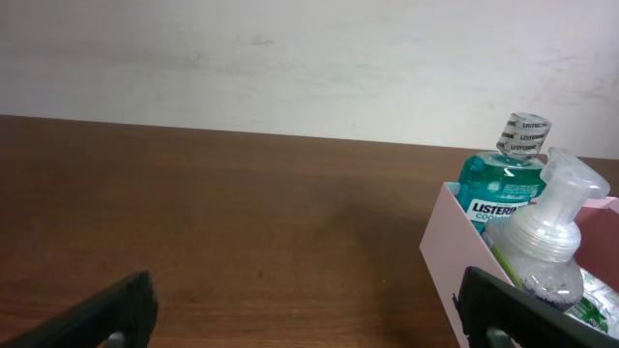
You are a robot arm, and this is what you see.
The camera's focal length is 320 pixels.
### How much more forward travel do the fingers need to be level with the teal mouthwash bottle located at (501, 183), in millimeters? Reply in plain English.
The fingertips would draw level with the teal mouthwash bottle located at (501, 183) after a forward move of 178 millimeters.

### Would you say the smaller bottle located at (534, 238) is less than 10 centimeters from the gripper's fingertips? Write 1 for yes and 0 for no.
0

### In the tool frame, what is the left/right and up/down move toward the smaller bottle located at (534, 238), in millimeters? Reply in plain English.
To center the smaller bottle located at (534, 238) on the tool axis, the gripper moves 154 millimeters right and 61 millimeters down.

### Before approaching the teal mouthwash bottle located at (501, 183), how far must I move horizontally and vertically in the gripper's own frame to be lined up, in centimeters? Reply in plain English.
The alignment correction needed for the teal mouthwash bottle located at (501, 183) in the gripper's own frame is 17.2 centimeters right and 5.8 centimeters down.

